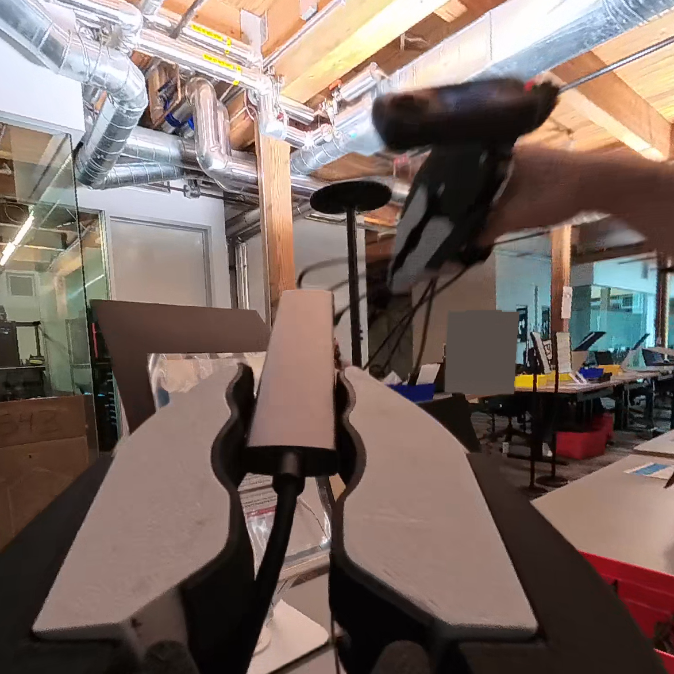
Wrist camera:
The scene depth at the spot at pixel column 211, row 153 is 340 cm.
Looking through the camera, the spot at pixel column 100, row 370 is about 423 cm away.
In the real scene, the spot at pixel column 551, row 184 and the spot at pixel column 211, row 153 are separated by 339 cm, point to point.
The spot at pixel column 476, row 221 lies at roughly 38 cm from the camera.
The z-distance from the camera to the spot at pixel column 23, row 37 is 234 cm.
The distance from the camera to the spot at pixel column 551, row 184 is 38 cm.
Between the spot at pixel column 26, row 7 and the spot at pixel column 176, row 554, the greater distance from the camera belongs to the spot at pixel column 26, row 7.
The actual distance between the spot at pixel column 100, row 370 and the spot at pixel column 476, row 221 is close to 454 cm.
